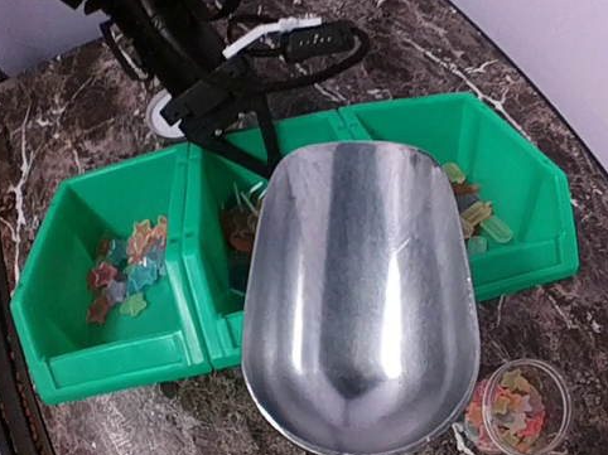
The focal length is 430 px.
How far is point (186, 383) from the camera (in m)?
0.34
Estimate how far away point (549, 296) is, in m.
0.43
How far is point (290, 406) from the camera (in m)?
0.09
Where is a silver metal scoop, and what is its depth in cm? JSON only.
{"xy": [361, 340], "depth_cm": 10.0}
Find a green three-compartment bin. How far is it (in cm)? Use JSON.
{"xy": [187, 334], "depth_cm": 22.3}
